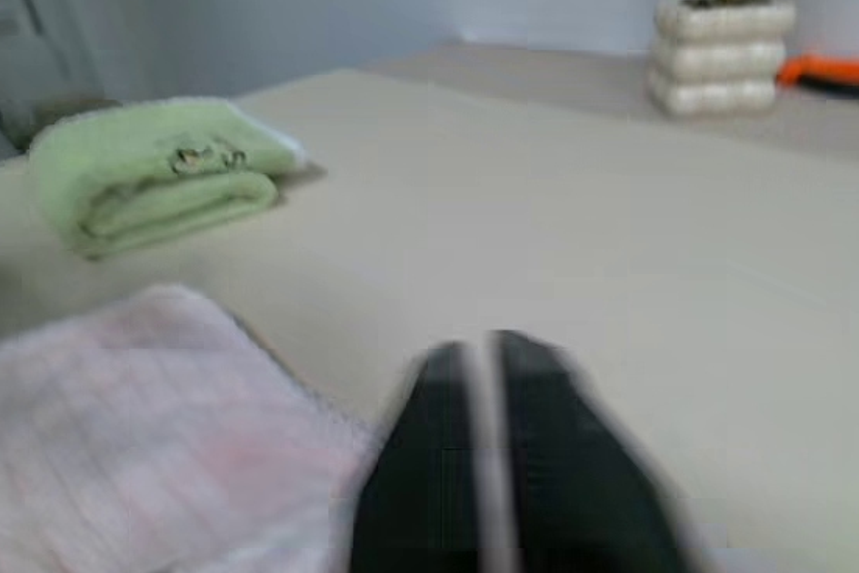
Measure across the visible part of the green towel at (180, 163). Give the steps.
Physical size ≈ 15.6 cm
Endpoints: (40, 199), (287, 137)
Apparent size = √((287 − 40)² + (199 − 137)²) = 255 px
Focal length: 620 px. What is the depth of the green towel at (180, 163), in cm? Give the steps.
Distance from the camera = focal length × physical size / apparent size = 620 × 15.6 / 255 = 37.9 cm
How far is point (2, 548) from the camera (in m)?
0.188
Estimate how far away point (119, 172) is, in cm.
35.5
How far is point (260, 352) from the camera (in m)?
0.261
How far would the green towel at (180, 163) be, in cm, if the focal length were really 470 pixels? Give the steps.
Distance from the camera = focal length × physical size / apparent size = 470 × 15.6 / 255 = 28.8 cm
